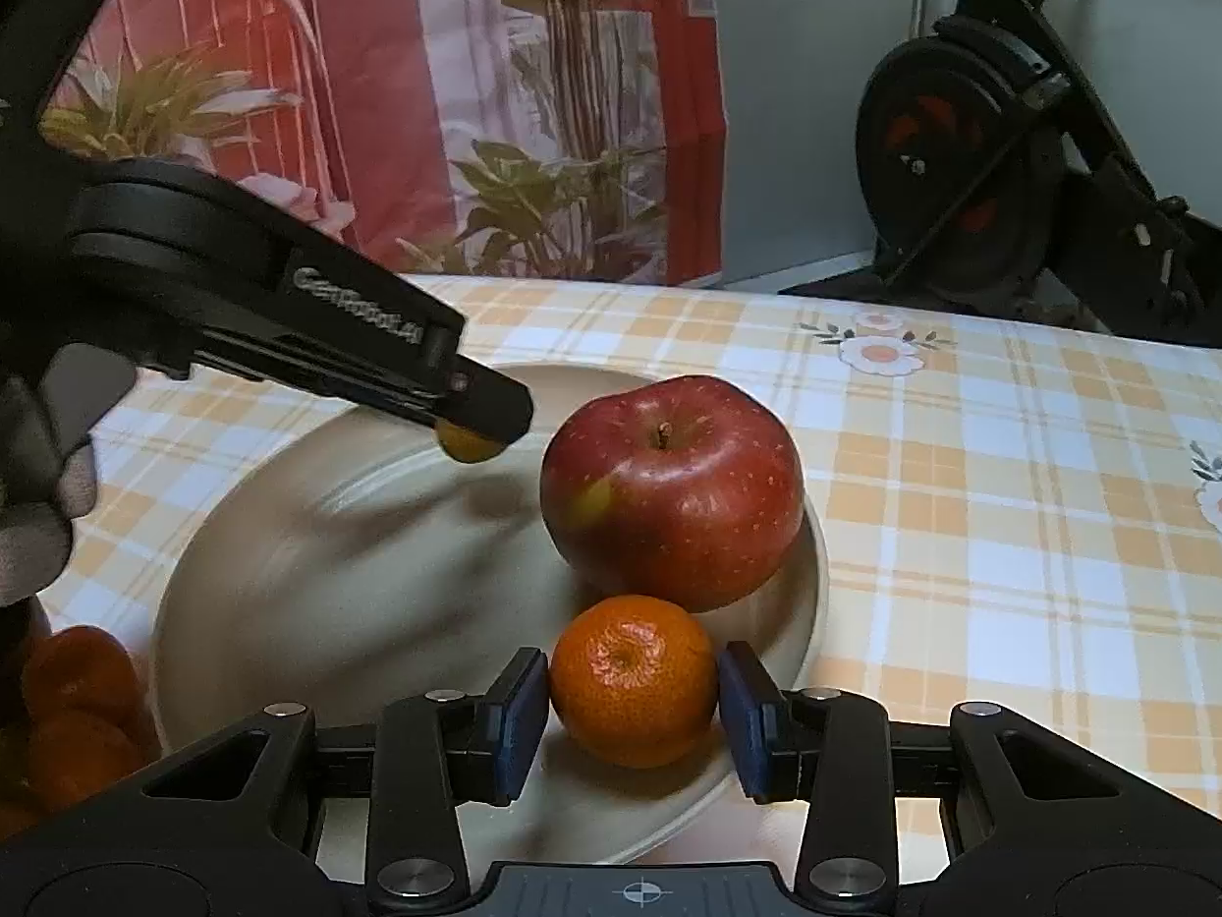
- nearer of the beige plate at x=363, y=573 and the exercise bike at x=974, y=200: beige plate
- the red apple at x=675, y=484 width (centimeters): 6.4
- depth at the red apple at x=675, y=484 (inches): 6.6
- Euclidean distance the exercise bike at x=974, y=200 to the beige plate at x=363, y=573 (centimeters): 115.6
